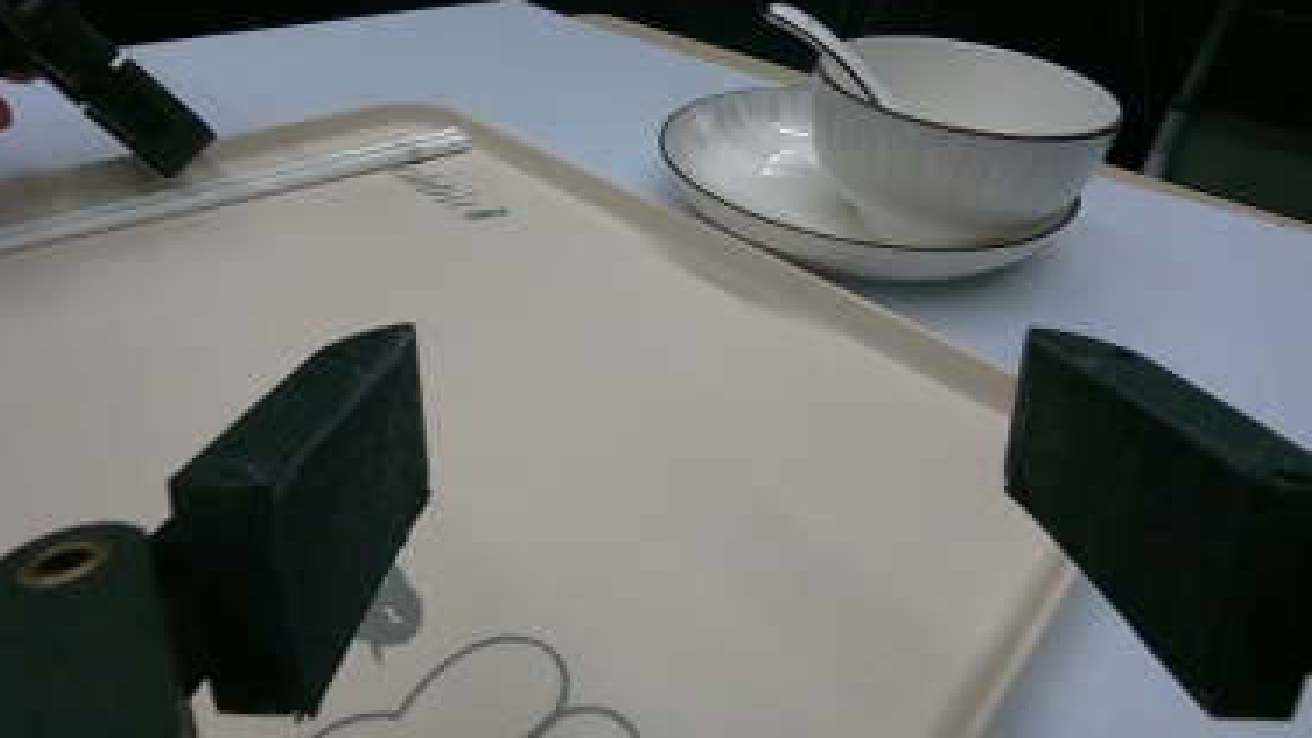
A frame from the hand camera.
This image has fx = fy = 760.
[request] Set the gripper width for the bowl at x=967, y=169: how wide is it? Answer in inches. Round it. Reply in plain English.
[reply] From the image, the width of the bowl at x=967, y=169 is estimated at 4in.
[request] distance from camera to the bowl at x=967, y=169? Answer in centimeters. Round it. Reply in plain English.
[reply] From the lens, the bowl at x=967, y=169 is about 27cm away.
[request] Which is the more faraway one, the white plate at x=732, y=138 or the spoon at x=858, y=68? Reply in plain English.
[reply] In this photo, of the white plate at x=732, y=138 and the spoon at x=858, y=68, the more distant one is the white plate.
